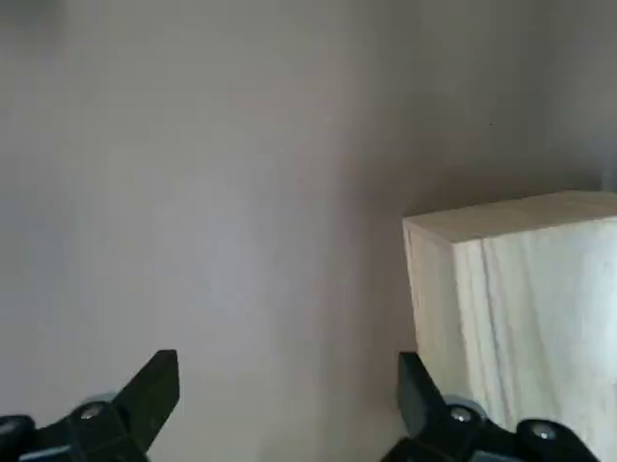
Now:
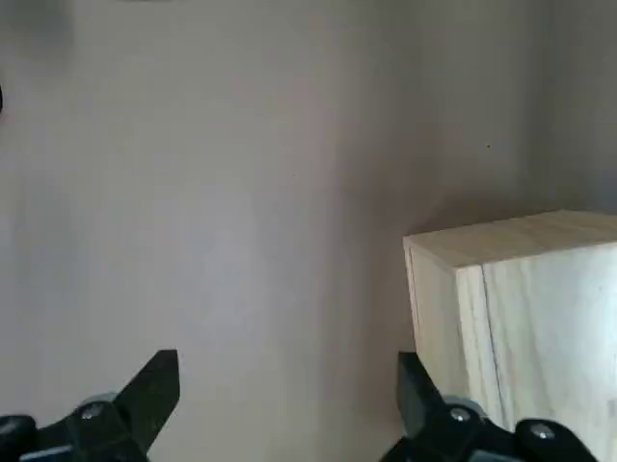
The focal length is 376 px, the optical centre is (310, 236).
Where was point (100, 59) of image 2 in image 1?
[89, 37]
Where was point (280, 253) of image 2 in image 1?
[274, 237]
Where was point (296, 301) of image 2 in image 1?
[292, 286]
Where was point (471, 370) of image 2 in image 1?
[471, 350]
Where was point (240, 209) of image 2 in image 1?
[234, 191]
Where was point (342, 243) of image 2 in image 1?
[339, 226]
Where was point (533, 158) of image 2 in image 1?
[535, 137]
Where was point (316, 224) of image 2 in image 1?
[312, 207]
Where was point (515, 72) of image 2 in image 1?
[516, 48]
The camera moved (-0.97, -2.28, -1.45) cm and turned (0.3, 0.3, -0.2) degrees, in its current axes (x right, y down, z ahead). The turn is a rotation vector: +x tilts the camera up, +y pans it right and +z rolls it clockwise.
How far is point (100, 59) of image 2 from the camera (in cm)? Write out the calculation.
Same point in image 1: (89, 37)
Lens distortion: small
With the camera's turn undone = (89, 37) rotated by (-0.3, -0.3, 0.2) degrees = (88, 38)
Shift in y = 38 - 59 = -21 px
Pixels from centre = 38 - 236 = -198 px
Depth = (focal length * move down - pixels from centre * move ahead) / shift = (376 * (-2.28) - (-198) * (-1.45)) / (-21) = (-857.28 - 287.1) / (-21) = -1144.38 / (-21) = 54.5 cm
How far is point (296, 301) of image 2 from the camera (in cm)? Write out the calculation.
Same point in image 1: (292, 286)
Lens distortion: small
With the camera's turn undone = (292, 286) rotated by (-0.3, -0.3, 0.2) degrees = (290, 288)
Shift in y = 288 - 301 = -13 px
Pixels from centre = 288 - 236 = 52 px
Depth = (focal length * move down - pixels from centre * move ahead) / shift = (376 * (-2.28) - 52 * (-1.45)) / (-13) = (-857.28 - (-75.4)) / (-13) = -781.88 / (-13) = 60.1 cm
